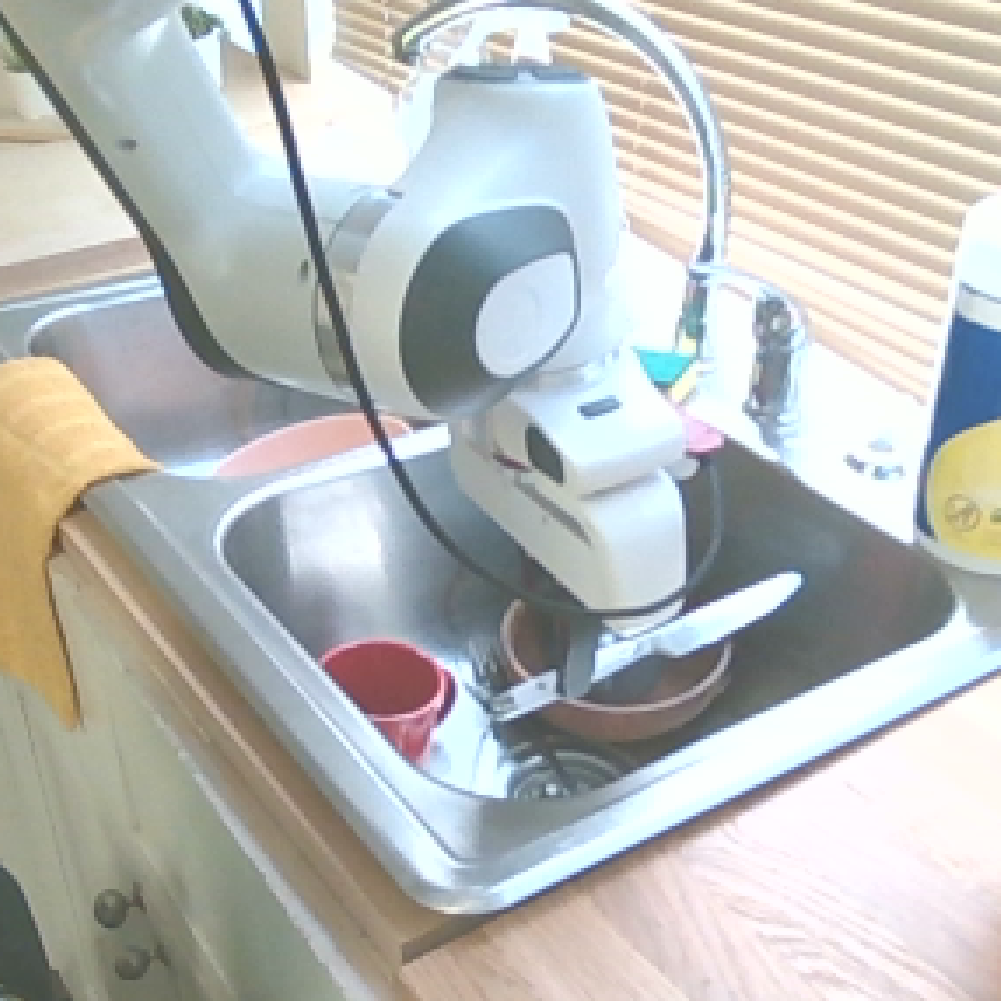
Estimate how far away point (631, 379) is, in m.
0.679
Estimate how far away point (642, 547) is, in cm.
66.4
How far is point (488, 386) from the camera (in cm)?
58.2
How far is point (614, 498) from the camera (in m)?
0.660
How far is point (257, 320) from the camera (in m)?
0.605
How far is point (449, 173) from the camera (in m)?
0.580
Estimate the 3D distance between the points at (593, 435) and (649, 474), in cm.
3.2
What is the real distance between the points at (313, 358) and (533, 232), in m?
0.107
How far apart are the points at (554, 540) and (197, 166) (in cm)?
25.6
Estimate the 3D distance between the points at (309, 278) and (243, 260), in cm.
4.0
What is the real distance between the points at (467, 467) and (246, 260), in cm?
23.6
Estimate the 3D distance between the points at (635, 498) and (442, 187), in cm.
17.0
